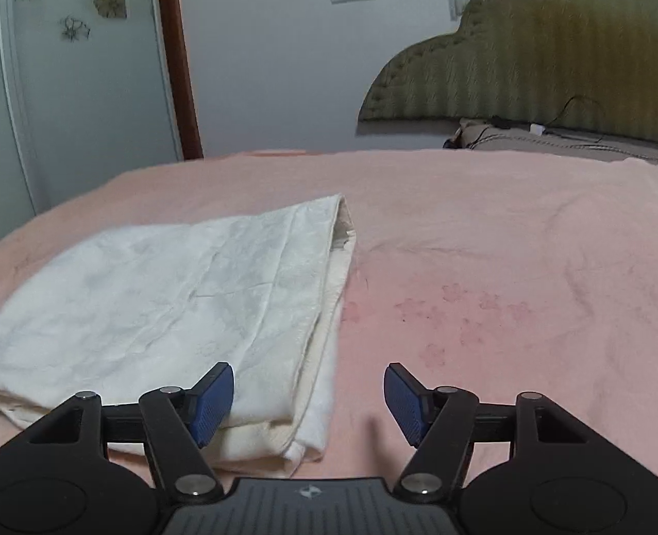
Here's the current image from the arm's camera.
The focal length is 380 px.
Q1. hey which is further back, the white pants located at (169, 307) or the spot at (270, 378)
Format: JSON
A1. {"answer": "white pants located at (169, 307)"}

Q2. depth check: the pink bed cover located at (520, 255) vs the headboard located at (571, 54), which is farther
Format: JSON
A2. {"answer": "headboard"}

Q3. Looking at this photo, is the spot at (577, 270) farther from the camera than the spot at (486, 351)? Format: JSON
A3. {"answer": true}

